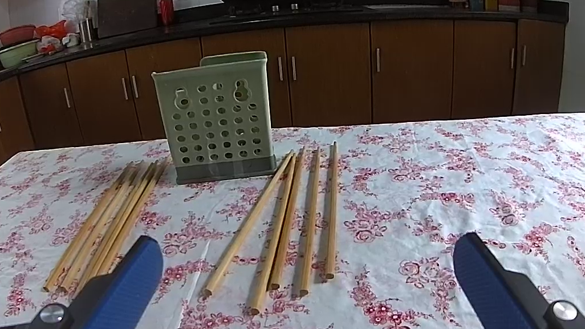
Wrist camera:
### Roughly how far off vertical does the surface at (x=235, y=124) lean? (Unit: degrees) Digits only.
4

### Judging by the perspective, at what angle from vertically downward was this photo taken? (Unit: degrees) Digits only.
63

